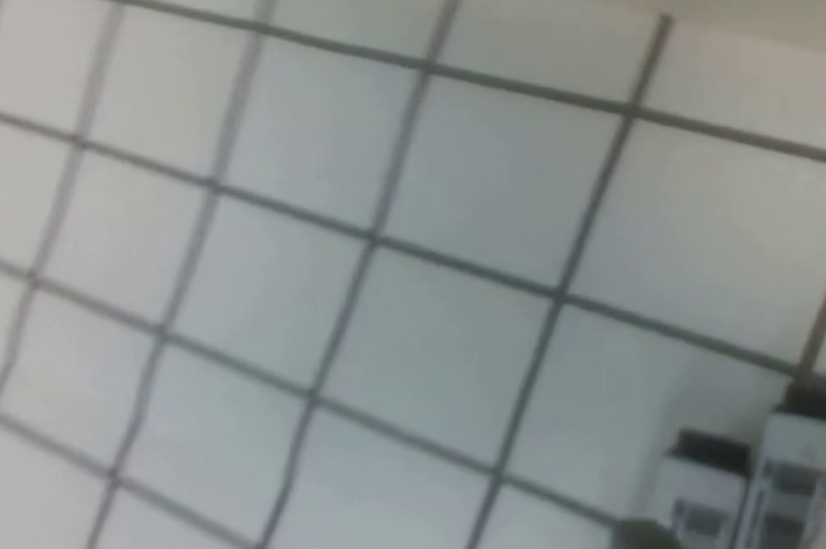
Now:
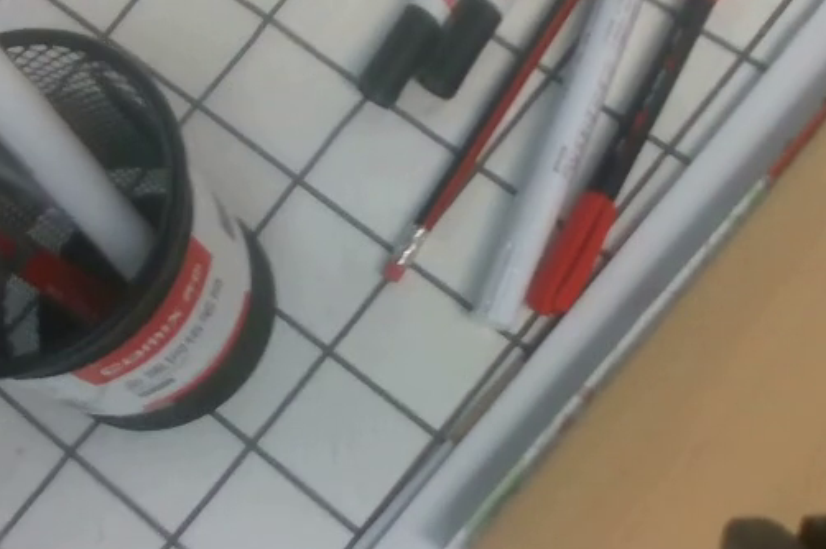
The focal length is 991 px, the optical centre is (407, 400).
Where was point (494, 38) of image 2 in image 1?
out of view
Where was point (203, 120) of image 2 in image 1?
out of view
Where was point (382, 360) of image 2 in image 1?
out of view
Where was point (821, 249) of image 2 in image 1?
out of view
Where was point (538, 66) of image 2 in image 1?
out of view
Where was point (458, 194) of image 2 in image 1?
out of view
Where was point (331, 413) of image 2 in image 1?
out of view
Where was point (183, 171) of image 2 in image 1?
out of view
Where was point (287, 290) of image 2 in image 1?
out of view
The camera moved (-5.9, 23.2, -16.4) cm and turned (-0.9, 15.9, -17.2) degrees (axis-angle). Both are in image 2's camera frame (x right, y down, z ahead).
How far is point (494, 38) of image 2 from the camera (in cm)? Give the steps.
In image 1: out of view, so can't triangulate
Estimated depth: about 34.4 cm
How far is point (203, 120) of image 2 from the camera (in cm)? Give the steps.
In image 1: out of view, so can't triangulate
Estimated depth: about 35.4 cm
